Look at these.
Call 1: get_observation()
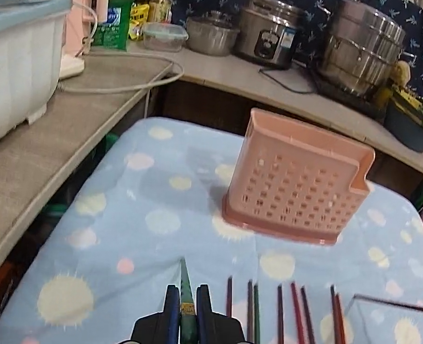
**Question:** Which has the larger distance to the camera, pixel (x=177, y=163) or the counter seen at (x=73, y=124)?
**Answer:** pixel (x=177, y=163)

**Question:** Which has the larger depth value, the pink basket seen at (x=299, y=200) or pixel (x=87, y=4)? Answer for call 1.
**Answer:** pixel (x=87, y=4)

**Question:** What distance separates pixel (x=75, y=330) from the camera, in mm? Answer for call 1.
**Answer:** approximately 226 millimeters

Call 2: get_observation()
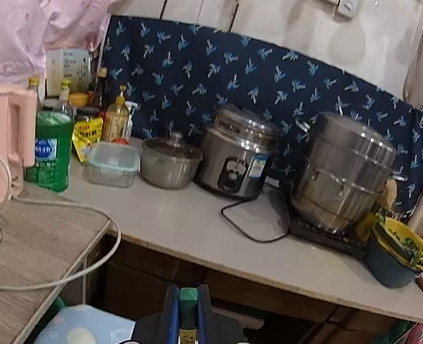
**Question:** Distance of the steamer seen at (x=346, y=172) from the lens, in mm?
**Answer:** approximately 735 millimeters

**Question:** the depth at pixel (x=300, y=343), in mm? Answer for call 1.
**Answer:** approximately 268 millimeters

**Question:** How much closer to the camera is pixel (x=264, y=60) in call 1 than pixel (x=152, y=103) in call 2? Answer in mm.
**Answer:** 167 millimeters

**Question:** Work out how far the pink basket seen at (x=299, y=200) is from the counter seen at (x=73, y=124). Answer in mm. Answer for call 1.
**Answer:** approximately 336 millimeters

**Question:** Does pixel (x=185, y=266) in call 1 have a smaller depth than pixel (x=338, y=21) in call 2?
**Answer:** yes

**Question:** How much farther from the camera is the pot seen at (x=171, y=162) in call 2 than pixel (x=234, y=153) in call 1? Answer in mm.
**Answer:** 275 millimeters

